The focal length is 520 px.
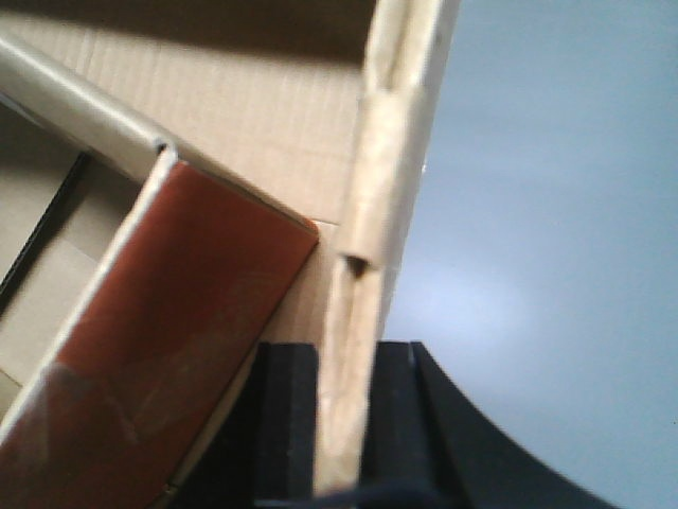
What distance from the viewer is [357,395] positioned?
87 mm

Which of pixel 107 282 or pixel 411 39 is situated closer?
pixel 411 39

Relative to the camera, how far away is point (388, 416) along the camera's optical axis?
0.087 metres

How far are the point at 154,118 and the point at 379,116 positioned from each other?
223 mm

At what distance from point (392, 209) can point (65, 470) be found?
4.04 inches

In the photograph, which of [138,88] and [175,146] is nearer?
[175,146]

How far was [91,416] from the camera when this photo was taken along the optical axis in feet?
0.411

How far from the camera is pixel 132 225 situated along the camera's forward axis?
11.1 cm

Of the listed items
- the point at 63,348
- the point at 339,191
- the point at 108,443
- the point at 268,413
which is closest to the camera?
the point at 268,413

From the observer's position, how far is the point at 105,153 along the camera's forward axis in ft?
0.516

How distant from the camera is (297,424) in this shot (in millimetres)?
84

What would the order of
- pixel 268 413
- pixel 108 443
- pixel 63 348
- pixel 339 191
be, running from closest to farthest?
pixel 268 413, pixel 63 348, pixel 108 443, pixel 339 191

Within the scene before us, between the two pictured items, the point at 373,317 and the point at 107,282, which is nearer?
the point at 373,317

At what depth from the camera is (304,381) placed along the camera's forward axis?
3.66 inches

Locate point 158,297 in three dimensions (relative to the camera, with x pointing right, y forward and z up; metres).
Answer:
(-0.043, 0.124, -0.014)

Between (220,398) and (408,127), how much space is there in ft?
0.549

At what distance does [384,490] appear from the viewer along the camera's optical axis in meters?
0.068

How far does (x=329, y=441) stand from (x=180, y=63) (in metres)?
0.243

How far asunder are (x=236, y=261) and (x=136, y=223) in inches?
1.77

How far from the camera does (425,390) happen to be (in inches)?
3.58

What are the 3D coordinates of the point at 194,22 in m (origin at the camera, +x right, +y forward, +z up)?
(-0.076, 0.276, 0.114)

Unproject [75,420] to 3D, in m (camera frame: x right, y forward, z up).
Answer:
(-0.060, 0.121, -0.042)

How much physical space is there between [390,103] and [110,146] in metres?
0.084
